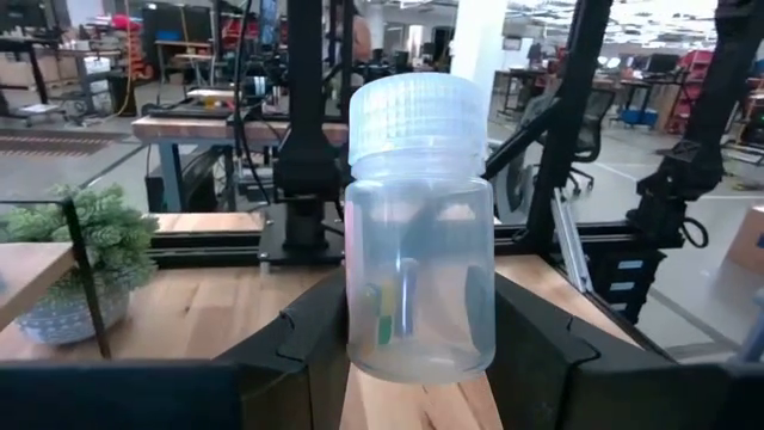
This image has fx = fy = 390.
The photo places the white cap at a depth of 8.2cm.
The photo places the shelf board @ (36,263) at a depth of 24.0cm.
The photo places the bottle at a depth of 7.9cm.
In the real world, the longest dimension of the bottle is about 6.4cm.
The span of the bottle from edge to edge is 3.3cm.
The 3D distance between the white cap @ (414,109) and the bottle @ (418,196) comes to 1.9cm.
